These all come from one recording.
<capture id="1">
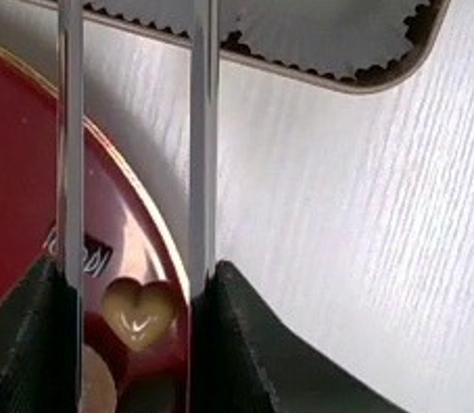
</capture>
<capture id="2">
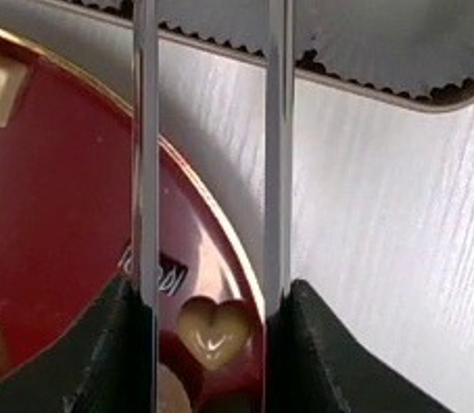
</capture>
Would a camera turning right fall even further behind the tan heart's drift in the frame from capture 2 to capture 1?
yes
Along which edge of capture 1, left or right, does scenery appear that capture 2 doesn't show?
right
